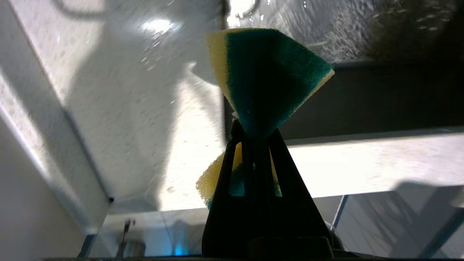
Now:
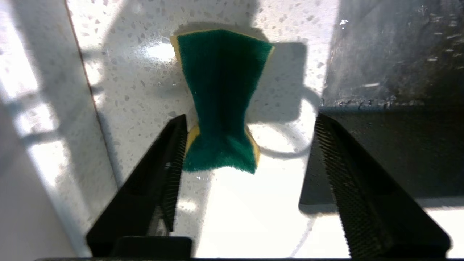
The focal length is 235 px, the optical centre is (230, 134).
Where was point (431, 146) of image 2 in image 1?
[366, 96]
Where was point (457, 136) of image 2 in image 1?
[393, 87]
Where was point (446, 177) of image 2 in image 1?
[367, 119]
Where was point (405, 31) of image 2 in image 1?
out of view
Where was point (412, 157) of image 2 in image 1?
[345, 105]
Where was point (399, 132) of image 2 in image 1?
[341, 86]
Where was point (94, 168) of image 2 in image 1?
[44, 108]
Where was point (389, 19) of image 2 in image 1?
out of view
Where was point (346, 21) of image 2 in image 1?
out of view
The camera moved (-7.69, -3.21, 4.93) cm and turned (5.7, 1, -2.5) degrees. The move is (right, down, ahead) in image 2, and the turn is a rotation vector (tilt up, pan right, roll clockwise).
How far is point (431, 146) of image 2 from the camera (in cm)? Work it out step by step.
Match in image 1: (366, 96)
Lens distortion: too large to triangulate
Depth by eye ≈ 33.6 cm
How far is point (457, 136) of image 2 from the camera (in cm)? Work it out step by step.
Match in image 1: (393, 87)
Lens distortion: too large to triangulate
Depth by eye ≈ 36.1 cm
